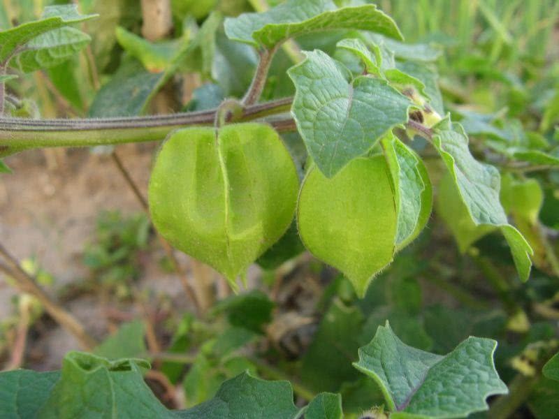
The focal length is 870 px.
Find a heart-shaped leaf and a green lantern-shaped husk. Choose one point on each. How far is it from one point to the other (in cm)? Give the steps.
Heart-shaped leaf: pixel (342, 110), depth ≈ 17.3 cm
Green lantern-shaped husk: pixel (224, 193), depth ≈ 19.6 cm
Offset across the image ≈ 2.9 cm
Depth offset = 19.6 - 17.3 = 2.3 cm
Distance = sqrt(offset across the image^2 + depth offset^2) = sqrt(2.9^2 + 2.3^2) = 3.7 cm
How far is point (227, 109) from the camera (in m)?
0.208
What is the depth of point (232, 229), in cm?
20.0
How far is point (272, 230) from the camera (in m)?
0.205
